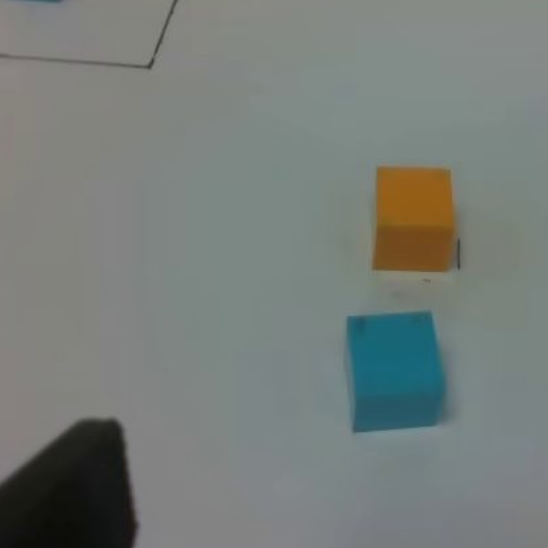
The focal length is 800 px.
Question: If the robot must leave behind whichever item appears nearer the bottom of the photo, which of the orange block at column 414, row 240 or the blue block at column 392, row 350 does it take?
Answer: The orange block.

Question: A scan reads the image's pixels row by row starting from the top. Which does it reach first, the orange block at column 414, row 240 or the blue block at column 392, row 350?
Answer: The orange block.

